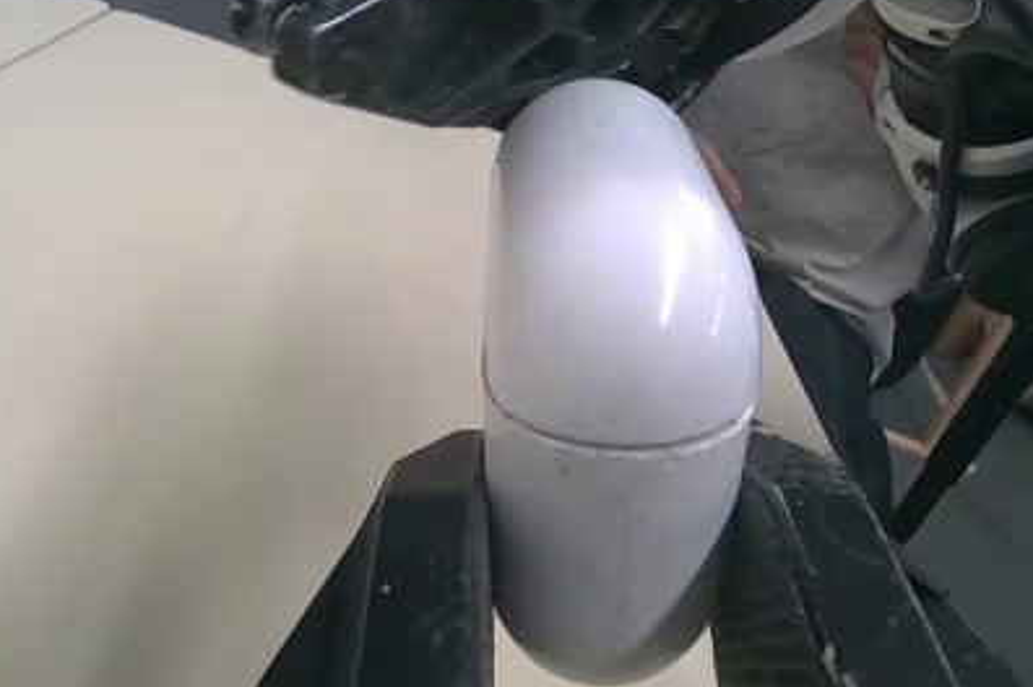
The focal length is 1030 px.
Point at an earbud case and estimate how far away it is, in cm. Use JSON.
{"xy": [617, 430], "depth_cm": 7.2}
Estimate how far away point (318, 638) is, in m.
0.065
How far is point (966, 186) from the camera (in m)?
0.292
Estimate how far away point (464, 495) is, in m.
0.078
